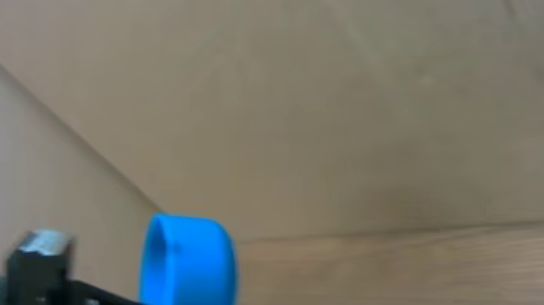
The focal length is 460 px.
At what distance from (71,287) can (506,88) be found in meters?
0.381

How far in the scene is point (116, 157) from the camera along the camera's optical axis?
902mm

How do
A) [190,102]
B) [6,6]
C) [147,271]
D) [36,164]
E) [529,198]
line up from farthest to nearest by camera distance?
[36,164]
[6,6]
[190,102]
[529,198]
[147,271]

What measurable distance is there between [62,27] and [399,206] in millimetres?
524

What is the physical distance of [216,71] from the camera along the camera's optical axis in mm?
576

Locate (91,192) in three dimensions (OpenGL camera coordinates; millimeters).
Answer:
(-361, -82, -954)

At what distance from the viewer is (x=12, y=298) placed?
0.266 m

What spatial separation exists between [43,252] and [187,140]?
43.6 cm

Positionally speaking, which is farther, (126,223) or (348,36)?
(126,223)

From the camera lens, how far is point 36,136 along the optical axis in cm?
90.2

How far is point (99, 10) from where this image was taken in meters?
0.603

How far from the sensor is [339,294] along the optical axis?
0.622 metres

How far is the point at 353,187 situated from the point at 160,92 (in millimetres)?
304

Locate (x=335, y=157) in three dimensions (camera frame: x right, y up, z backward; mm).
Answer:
(82, -7, -581)

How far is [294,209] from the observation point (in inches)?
28.51

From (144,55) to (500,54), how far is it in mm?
439

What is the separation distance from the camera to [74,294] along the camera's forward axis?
0.977 ft

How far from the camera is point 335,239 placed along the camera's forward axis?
71.6 cm

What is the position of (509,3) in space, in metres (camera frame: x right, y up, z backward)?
(0.185, 0.116, -0.346)

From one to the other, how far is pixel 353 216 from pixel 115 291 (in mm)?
572

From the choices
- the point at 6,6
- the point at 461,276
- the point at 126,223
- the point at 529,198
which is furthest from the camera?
the point at 126,223

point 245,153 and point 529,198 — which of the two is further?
point 245,153

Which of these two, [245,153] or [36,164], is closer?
[245,153]
